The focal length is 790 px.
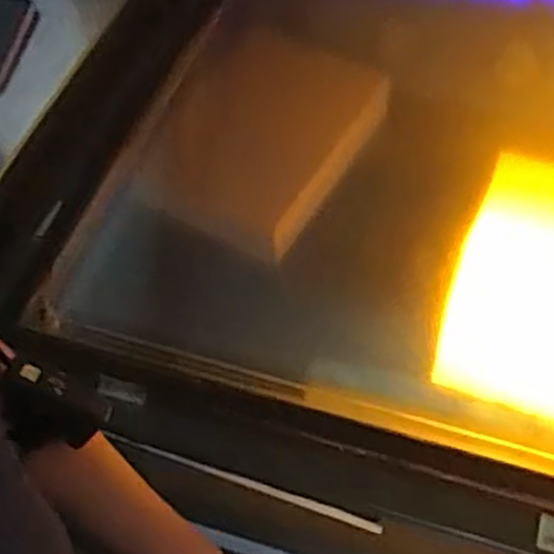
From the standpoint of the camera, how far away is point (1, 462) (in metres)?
0.340

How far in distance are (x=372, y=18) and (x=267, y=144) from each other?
0.871 feet

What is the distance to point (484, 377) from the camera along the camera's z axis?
117.8 cm

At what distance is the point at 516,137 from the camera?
1223 mm

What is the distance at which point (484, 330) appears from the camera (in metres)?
1.196

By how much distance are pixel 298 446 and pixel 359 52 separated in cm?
75.4

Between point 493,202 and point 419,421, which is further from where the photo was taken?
point 493,202

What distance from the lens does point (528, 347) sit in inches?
46.25

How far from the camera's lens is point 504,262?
120.0cm

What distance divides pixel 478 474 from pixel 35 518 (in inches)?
18.54

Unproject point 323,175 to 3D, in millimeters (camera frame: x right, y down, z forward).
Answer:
(71, -155, 1196)

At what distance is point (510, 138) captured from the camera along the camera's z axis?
122.9 centimetres

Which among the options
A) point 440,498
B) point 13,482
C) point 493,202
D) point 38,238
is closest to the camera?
point 13,482

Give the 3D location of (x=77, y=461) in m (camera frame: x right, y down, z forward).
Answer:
(-0.137, 0.127, 0.548)

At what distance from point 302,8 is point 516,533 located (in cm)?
88.0

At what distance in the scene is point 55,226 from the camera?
0.933m

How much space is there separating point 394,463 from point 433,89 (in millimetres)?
727

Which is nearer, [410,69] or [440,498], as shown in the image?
[440,498]

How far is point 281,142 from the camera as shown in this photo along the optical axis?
126.4 cm

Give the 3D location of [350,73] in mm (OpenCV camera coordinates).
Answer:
(121, -332, 1287)

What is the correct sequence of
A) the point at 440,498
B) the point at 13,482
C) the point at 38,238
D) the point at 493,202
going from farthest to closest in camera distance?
the point at 493,202 > the point at 38,238 > the point at 440,498 > the point at 13,482

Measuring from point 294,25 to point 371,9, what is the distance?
4.94 inches
